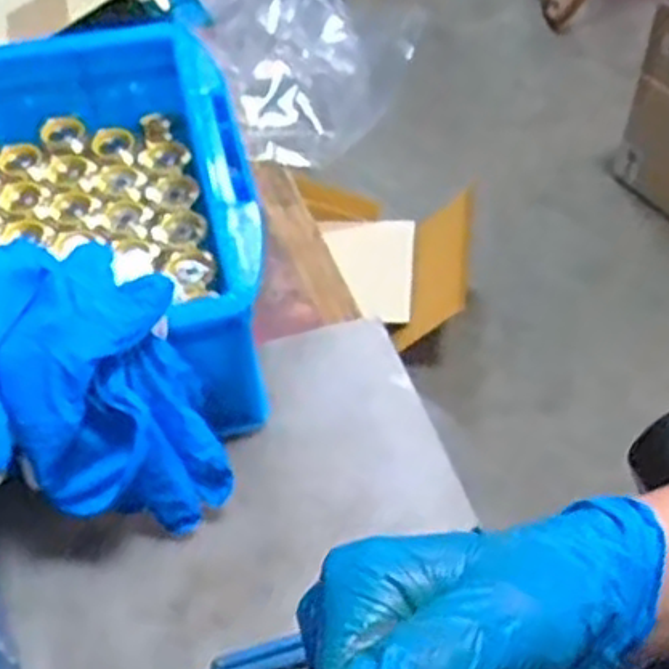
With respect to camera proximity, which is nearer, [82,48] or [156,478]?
[156,478]

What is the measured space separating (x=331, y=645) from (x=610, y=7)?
1681 mm

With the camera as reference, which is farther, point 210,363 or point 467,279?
point 467,279

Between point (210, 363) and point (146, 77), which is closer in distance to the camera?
point (210, 363)

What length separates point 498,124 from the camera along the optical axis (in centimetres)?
149.5

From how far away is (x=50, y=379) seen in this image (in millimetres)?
417

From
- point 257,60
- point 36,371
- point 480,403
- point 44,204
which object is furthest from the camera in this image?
point 480,403

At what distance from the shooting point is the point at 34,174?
57.9 cm

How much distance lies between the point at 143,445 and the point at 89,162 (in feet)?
0.699

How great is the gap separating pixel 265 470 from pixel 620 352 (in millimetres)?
869

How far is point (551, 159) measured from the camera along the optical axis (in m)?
1.474

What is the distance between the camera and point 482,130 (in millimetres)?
1511

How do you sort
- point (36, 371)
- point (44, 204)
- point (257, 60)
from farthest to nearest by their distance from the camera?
point (257, 60) → point (44, 204) → point (36, 371)

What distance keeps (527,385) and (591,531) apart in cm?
101.1

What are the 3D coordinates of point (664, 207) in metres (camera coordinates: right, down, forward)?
(0.495, -0.189, 1.381)

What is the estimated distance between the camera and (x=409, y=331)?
1.281 meters

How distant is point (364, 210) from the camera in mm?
1386

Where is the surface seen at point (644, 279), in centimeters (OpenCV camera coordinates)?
(44.2, -7.8, 130.9)

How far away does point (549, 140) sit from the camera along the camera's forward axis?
4.806ft

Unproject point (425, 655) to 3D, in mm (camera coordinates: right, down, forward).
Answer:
(20, 71, 197)

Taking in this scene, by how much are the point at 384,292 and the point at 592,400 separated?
0.322 m

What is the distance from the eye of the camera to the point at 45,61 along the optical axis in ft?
1.959

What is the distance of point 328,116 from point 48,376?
0.369m
